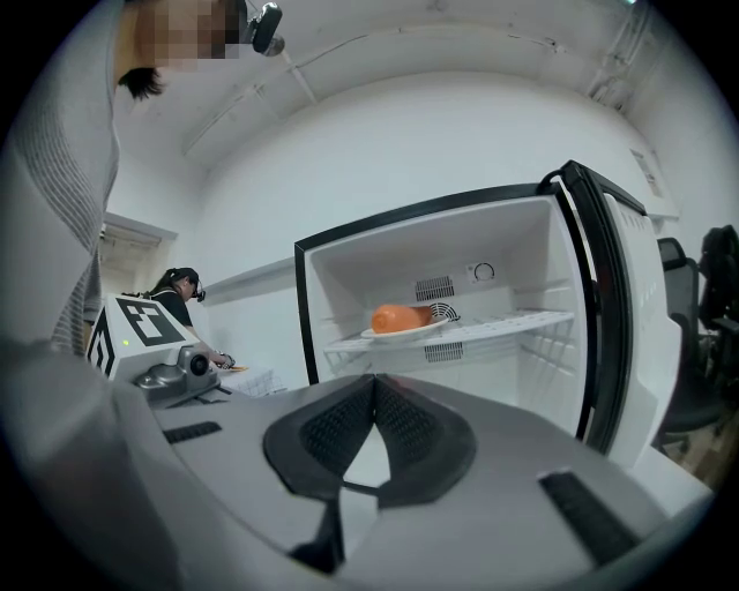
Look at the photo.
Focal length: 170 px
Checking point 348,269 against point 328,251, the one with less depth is point 328,251.
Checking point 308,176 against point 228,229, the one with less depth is point 308,176.
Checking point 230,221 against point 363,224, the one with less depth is point 363,224.
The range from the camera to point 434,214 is 20.5 centimeters.
